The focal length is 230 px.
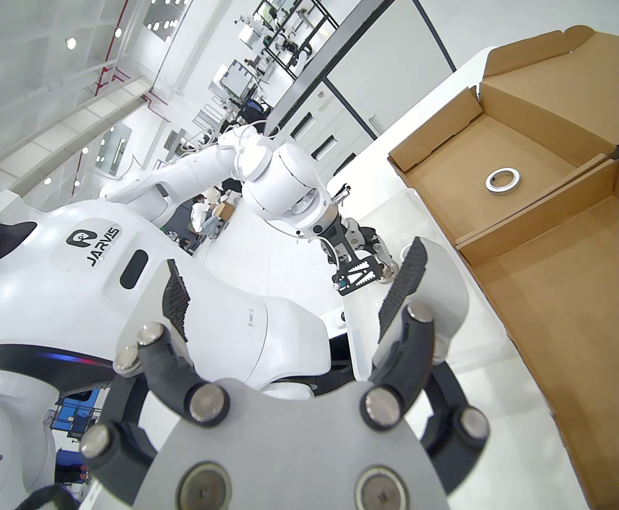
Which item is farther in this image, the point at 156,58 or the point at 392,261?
the point at 156,58

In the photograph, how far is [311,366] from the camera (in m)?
0.503

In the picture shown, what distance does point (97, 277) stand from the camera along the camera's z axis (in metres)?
0.294

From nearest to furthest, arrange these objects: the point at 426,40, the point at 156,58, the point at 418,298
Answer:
the point at 418,298
the point at 426,40
the point at 156,58

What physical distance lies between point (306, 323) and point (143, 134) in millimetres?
6644

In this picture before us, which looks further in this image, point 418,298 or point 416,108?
point 416,108

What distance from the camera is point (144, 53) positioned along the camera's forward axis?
471.4 cm

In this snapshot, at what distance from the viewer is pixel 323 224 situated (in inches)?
14.35

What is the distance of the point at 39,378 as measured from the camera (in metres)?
0.267

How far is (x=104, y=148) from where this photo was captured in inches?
205.33

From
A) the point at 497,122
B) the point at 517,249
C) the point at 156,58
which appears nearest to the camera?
the point at 517,249

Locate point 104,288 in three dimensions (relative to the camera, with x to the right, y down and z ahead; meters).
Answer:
(-0.247, 0.053, 0.297)

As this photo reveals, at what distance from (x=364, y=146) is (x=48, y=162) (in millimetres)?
5552

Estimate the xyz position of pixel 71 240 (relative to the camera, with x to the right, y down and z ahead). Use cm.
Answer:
(-30.0, -0.9, 30.3)

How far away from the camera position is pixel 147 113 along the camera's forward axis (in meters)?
5.281

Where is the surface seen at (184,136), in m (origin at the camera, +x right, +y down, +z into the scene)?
(-2.644, -2.614, 5.439)

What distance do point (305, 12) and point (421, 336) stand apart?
4.671m

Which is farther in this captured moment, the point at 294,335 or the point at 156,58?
the point at 156,58

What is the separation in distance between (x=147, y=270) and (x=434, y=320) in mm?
398

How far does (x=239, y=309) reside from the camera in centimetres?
46.8

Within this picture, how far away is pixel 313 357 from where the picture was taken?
0.510 m

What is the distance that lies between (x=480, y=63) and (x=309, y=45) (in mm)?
3330

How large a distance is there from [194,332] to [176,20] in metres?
6.424
